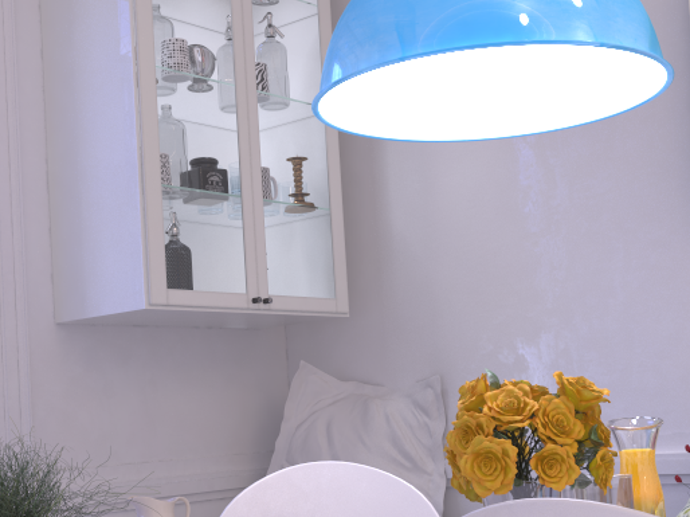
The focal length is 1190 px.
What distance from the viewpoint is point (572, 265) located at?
335 cm

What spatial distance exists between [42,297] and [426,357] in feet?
3.81

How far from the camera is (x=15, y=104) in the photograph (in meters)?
3.31

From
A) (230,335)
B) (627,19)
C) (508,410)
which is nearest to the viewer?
(508,410)

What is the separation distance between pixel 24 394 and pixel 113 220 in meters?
0.53

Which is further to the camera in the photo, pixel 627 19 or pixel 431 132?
pixel 431 132

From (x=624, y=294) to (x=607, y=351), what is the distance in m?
0.16

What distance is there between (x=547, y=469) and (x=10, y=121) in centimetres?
224

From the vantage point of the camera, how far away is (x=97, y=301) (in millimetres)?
3209

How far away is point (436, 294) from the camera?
3649mm

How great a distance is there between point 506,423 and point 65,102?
84.5 inches

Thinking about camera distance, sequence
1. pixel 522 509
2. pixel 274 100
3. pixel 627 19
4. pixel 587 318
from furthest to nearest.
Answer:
pixel 274 100
pixel 587 318
pixel 627 19
pixel 522 509

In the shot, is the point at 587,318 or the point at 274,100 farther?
the point at 274,100

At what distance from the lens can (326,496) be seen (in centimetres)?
219

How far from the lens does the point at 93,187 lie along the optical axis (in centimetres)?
325

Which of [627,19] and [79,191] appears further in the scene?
[79,191]

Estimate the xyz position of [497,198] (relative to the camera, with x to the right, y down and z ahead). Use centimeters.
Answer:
(45, -18, 353)

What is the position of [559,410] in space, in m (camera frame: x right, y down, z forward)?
(0.28, 0.20, 1.56)

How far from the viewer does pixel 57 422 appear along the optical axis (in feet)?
10.8

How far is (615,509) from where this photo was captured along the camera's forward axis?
0.95 metres

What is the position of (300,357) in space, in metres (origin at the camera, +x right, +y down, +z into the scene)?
(-0.15, 0.34, 4.00)

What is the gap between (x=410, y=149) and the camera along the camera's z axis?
375 cm

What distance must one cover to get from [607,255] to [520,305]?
309 millimetres
